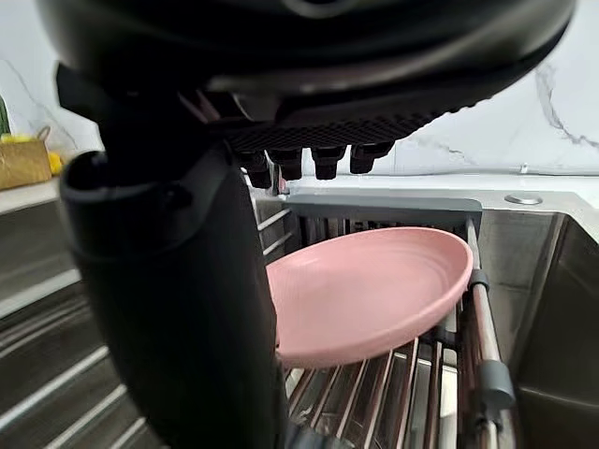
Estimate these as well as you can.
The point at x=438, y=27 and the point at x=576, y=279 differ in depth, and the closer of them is the point at x=438, y=27.
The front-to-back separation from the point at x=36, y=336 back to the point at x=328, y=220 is 15.3 cm.
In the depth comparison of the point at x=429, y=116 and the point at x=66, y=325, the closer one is the point at x=429, y=116.
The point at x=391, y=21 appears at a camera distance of 3.8 cm.
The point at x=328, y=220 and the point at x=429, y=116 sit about 28.8 cm from each other.
